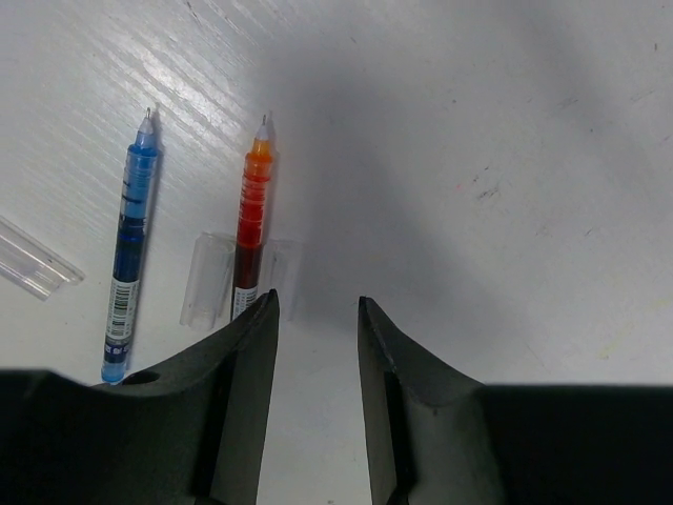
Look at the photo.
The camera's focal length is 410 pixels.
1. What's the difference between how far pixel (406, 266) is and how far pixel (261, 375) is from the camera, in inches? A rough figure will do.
around 2 in
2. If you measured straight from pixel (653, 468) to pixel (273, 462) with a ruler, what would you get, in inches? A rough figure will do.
around 9 in
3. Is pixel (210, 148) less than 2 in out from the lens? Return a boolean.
false
